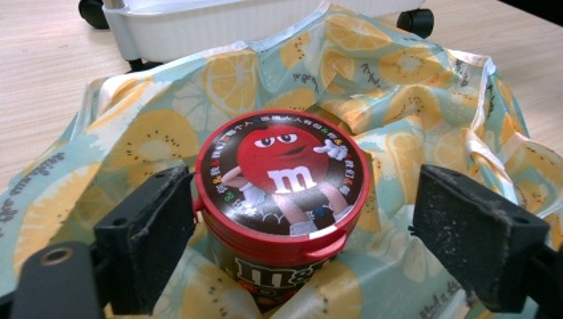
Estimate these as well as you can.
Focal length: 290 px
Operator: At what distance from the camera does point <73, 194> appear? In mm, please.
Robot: ~100 mm
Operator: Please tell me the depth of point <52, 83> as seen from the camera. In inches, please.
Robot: ~9.9 in
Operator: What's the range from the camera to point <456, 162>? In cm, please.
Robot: ~19.8 cm
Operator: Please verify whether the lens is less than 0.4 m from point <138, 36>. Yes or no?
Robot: yes
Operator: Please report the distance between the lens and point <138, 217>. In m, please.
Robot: ~0.066 m
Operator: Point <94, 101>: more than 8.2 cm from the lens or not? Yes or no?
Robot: yes
